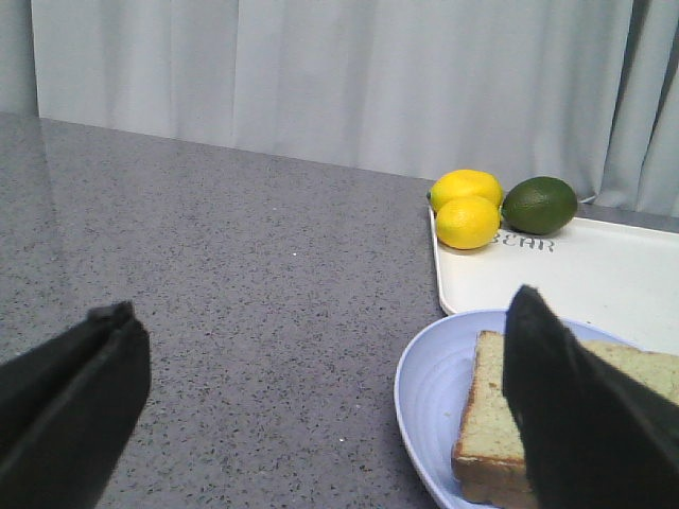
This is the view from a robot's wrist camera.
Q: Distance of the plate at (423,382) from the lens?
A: It's 13.8 inches away.
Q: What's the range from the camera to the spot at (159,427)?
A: 12.1 inches, roughly.
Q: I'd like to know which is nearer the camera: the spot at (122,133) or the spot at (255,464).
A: The closer one is the spot at (255,464).
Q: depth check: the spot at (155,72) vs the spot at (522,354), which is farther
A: The spot at (155,72), by depth.
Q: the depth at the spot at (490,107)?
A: I'd say 27.7 inches.
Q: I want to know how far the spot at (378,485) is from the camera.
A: That's 11.5 inches.
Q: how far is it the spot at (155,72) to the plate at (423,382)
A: About 22.8 inches apart.
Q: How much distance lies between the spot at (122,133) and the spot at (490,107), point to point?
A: 20.5 inches or so.
